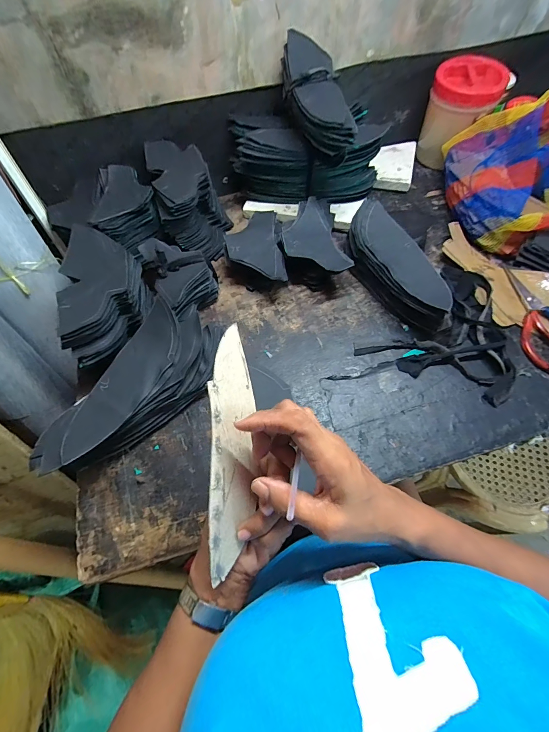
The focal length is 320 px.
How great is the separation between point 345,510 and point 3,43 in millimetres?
751

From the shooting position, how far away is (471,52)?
598 mm

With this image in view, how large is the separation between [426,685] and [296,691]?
2.81 inches

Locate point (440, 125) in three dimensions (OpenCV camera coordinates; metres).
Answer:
(0.320, -0.463, 0.620)

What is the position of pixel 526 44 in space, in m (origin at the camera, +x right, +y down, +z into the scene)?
(0.504, -0.644, 0.645)

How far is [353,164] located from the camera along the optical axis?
0.54 m

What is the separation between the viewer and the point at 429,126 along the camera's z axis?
632 millimetres

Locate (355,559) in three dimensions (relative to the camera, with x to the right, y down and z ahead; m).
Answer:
(0.074, 0.177, 0.294)

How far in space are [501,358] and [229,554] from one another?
439 millimetres

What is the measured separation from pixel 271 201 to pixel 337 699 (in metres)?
0.67

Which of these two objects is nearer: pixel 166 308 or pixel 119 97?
pixel 166 308

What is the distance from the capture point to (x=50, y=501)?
0.65 m

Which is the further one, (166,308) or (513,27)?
(513,27)

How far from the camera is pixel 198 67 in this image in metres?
0.53

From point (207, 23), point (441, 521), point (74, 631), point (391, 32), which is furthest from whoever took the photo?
point (74, 631)

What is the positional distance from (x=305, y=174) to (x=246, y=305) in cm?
25.1

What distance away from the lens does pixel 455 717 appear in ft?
0.54

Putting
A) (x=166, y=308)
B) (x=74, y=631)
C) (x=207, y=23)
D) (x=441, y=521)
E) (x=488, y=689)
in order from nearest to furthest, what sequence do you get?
(x=488, y=689) < (x=441, y=521) < (x=166, y=308) < (x=207, y=23) < (x=74, y=631)

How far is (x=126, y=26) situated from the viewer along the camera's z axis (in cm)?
47.1

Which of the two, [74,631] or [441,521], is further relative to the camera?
[74,631]

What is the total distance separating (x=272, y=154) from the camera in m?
0.54

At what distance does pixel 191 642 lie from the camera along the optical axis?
25.6 centimetres

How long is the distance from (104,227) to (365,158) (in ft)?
1.46
